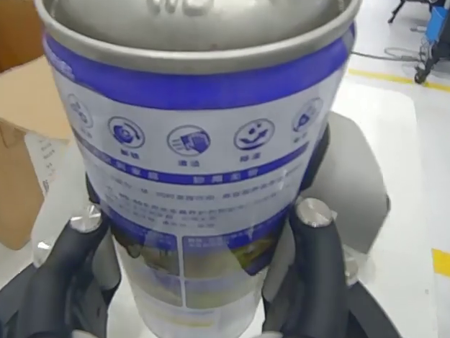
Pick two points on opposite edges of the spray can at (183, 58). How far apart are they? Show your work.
True span ≈ 5.4 cm
Opposite edges: (48, 58), (347, 58)
Span in the image = 347 − 48 = 299 px
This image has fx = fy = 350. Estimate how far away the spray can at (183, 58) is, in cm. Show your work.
Depth = focal length × true span ÷ span in the image = 350 × 5.4 ÷ 299 = 6.3 cm
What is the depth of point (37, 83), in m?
0.240
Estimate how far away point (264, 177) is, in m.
0.070
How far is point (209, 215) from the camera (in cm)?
7.5
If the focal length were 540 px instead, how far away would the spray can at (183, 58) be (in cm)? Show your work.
Depth = focal length × true span ÷ span in the image = 540 × 5.4 ÷ 299 = 9.8 cm
